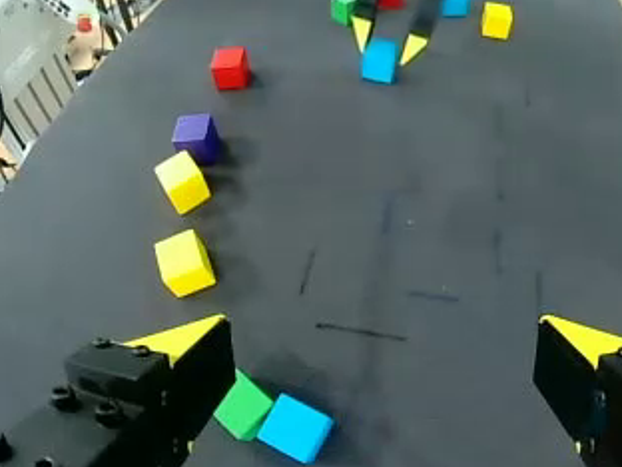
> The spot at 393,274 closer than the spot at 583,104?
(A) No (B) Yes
(B)
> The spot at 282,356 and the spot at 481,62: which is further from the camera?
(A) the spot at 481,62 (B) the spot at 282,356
(A)
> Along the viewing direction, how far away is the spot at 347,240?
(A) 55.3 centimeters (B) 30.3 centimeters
(B)
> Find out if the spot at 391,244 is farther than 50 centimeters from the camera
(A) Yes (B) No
(B)
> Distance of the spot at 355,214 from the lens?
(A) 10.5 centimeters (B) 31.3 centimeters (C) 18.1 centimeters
(B)
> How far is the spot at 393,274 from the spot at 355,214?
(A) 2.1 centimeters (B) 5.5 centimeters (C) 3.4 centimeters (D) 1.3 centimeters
(B)
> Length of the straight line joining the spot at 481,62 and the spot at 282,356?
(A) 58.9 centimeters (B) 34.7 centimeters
(B)
